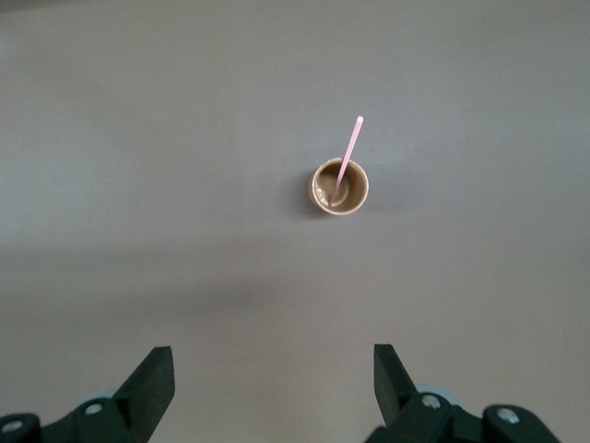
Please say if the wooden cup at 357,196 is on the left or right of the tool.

To reach the wooden cup at 357,196, the hand has to go right.

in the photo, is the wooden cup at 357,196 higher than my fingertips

Yes.

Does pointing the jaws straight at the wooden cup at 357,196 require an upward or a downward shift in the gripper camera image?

In the camera picture, the vertical way to aim at the wooden cup at 357,196 is up.

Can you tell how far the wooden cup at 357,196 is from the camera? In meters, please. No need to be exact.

The wooden cup at 357,196 appears at a camera distance of 0.58 m.

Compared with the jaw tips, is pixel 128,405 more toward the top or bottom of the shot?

Pixel 128,405 is closer to the bottom edge than the jaw tips.

